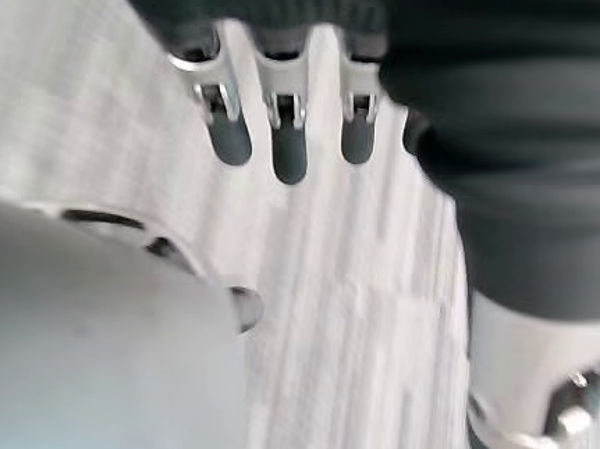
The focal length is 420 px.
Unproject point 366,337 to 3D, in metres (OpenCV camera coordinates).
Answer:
(0.115, 0.196, 0.711)

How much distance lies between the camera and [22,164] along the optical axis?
0.529 meters

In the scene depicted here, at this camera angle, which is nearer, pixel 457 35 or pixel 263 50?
pixel 457 35

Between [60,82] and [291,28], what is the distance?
0.550 meters

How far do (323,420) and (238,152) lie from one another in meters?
0.583

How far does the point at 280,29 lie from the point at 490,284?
0.084 m

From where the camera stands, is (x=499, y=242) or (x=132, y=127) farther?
(x=132, y=127)

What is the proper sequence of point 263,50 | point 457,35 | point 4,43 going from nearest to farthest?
point 457,35 < point 263,50 < point 4,43

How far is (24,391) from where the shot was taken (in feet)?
0.430

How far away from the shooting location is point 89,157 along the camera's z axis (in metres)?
0.562

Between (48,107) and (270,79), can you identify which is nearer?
(270,79)

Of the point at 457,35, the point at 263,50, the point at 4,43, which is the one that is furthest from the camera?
the point at 4,43

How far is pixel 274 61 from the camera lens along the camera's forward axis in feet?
0.486

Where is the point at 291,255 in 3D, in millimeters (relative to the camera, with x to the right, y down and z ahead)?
(-14, 49, 671)

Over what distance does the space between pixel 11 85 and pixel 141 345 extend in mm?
493

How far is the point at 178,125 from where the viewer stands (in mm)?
621

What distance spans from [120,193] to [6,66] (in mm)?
181

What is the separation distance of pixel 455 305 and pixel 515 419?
789 millimetres

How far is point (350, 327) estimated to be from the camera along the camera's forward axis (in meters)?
0.699

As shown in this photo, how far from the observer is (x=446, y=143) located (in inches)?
2.47

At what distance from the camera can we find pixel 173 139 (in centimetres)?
61.3

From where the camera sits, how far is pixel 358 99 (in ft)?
0.536

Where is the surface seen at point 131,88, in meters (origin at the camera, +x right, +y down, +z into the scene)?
(-0.220, -0.177, 0.599)
